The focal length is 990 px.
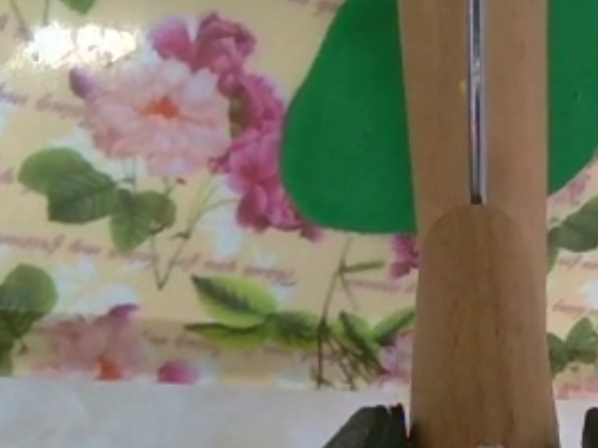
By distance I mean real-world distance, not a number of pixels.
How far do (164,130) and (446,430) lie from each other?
0.140m

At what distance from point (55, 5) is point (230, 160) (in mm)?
54

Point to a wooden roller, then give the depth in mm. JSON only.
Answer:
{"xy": [471, 57], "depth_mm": 195}

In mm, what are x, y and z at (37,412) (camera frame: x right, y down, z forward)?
(-69, 52, 287)

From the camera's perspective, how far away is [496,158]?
0.198 metres

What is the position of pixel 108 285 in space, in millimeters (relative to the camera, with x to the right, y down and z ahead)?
(-48, 16, 272)

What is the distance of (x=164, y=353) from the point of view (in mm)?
276

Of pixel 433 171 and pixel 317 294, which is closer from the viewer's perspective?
pixel 433 171

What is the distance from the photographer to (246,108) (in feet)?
0.837

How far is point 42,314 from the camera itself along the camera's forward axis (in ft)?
0.887

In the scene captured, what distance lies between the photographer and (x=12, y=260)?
0.862 ft

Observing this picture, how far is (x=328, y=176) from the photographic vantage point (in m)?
0.267

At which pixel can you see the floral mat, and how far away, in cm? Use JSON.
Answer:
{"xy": [78, 194], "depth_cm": 25.7}

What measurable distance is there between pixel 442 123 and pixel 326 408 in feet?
0.439

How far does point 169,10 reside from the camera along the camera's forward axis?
9.47 inches

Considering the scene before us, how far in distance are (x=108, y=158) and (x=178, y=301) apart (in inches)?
1.80

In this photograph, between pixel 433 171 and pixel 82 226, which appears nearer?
pixel 433 171

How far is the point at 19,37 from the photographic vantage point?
0.778 ft

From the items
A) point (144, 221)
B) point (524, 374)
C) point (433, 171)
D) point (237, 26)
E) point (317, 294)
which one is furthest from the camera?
point (317, 294)

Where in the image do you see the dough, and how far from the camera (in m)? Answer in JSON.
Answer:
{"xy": [351, 126], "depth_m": 0.261}
